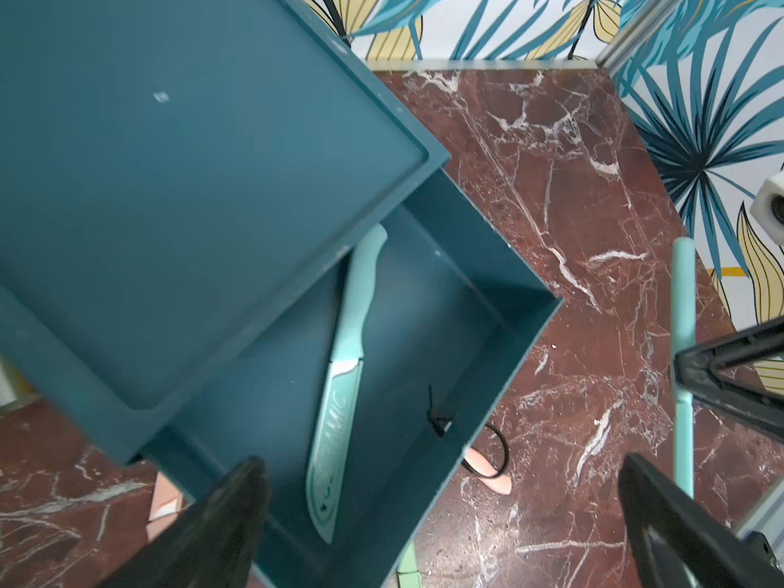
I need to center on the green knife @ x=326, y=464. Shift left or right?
left
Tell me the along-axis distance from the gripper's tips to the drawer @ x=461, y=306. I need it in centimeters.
15
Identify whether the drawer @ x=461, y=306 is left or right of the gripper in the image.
right
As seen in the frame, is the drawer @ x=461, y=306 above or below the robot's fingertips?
above
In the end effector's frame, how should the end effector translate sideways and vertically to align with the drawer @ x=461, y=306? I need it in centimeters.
right by 1, down by 5
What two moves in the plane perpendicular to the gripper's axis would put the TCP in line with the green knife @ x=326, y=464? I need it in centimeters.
left by 6, down by 9
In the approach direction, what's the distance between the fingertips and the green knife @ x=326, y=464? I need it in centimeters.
6
